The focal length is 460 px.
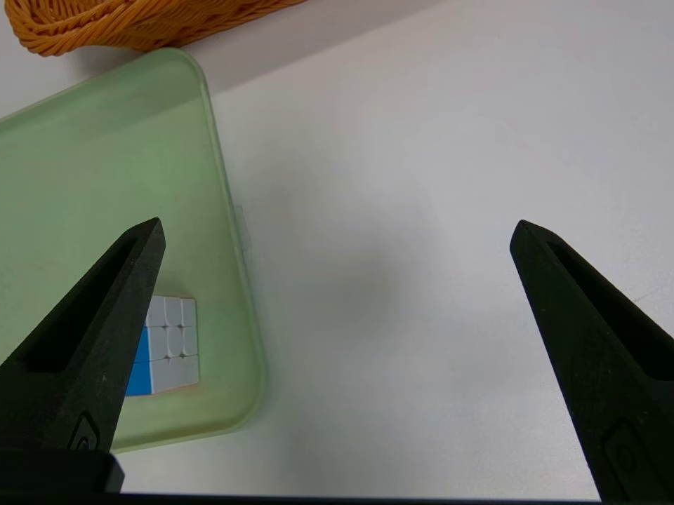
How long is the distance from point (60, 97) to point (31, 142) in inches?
1.77

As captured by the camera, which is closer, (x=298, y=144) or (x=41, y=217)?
(x=298, y=144)

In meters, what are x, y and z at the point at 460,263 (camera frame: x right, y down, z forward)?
(0.070, 0.006, 0.270)

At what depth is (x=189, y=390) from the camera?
0.958ft

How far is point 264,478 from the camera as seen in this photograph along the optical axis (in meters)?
0.276

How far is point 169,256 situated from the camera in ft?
1.007

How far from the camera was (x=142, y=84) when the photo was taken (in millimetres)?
330

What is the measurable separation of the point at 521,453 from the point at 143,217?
0.914 feet

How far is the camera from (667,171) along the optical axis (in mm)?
256

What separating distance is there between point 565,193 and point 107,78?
32.4 cm

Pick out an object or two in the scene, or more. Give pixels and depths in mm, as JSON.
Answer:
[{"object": "cube", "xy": [170, 343], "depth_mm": 261}, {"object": "orange basket", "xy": [123, 22], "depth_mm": 243}]

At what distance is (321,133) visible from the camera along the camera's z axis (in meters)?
0.298

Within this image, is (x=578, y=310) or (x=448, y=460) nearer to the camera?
(x=578, y=310)

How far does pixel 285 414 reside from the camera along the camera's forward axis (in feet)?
0.914

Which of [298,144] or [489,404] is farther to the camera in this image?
[298,144]

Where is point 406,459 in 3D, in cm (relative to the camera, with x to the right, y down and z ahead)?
(3.9, 11.8, 26.2)

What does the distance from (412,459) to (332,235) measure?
139mm

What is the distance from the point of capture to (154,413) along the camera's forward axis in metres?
0.295
